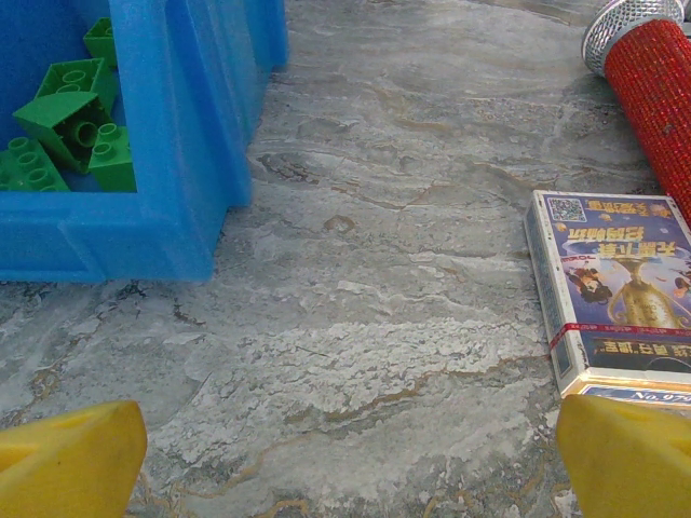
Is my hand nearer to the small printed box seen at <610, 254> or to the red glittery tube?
small printed box
